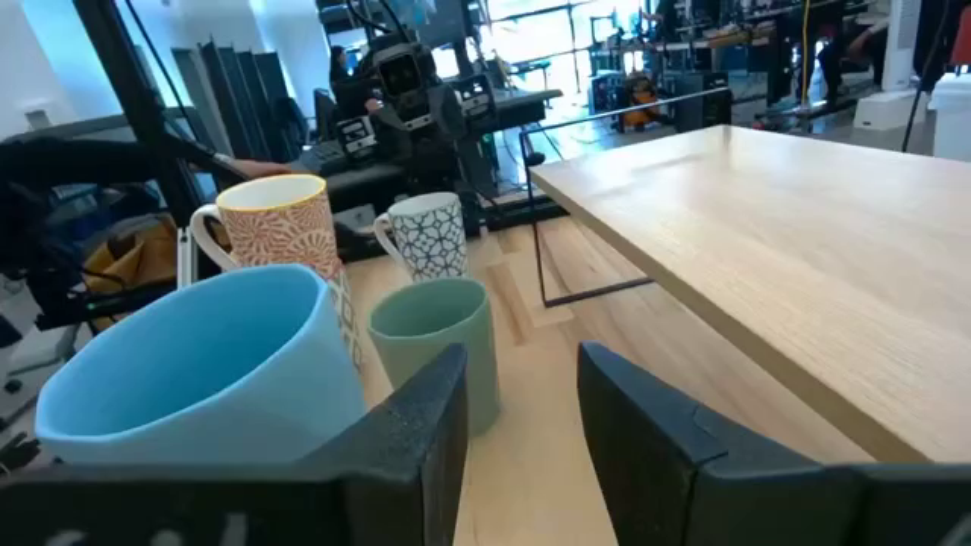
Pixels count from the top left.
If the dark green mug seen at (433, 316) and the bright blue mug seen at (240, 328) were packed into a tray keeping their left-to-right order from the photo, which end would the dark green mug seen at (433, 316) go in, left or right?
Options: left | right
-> right
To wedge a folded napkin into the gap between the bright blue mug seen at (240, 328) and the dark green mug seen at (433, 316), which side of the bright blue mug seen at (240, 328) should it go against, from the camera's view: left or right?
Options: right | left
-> right
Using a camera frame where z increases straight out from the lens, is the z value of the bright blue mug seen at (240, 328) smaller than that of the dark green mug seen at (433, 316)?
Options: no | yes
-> yes
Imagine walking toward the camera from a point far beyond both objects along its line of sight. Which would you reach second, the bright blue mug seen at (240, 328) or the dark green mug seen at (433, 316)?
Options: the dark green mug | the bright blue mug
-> the bright blue mug
